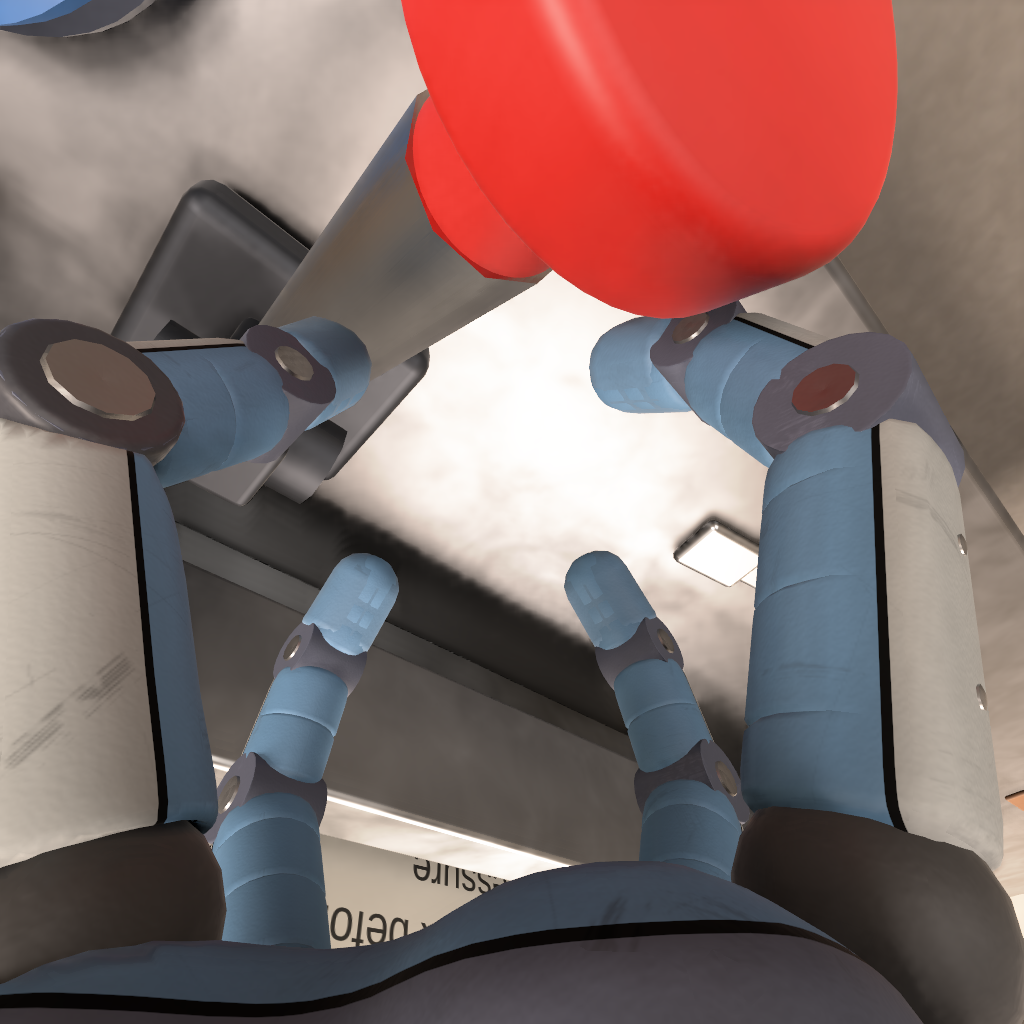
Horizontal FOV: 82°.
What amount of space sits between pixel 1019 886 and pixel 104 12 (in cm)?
207.2

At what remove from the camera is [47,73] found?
0.967 feet

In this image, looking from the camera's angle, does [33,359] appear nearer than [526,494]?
Yes

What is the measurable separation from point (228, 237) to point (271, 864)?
31.7 cm

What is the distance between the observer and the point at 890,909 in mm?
38

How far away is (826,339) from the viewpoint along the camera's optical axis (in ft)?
0.245

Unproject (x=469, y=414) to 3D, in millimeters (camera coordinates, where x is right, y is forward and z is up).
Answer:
(-32, 440, 73)

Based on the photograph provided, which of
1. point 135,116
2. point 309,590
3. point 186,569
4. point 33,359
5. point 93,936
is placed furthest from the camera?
point 309,590

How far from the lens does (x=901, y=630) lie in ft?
0.155

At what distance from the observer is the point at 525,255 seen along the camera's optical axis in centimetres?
9.6

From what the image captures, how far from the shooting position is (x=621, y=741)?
29.57 inches

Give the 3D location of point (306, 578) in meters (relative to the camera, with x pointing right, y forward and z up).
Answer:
(-0.192, 0.545, -0.062)

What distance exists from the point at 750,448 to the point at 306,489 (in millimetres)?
280

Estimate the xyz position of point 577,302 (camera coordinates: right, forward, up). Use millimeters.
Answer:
(44, 388, 139)

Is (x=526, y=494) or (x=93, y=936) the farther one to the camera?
(x=526, y=494)

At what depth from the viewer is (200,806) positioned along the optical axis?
46 mm

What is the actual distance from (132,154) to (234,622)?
0.286 m

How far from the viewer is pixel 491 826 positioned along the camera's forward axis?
456mm

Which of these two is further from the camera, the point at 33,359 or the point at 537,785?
the point at 537,785

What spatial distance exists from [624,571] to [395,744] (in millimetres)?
348

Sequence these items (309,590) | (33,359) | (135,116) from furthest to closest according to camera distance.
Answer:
1. (309,590)
2. (135,116)
3. (33,359)

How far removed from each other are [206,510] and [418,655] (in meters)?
0.240

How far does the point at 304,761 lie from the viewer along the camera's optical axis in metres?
0.124
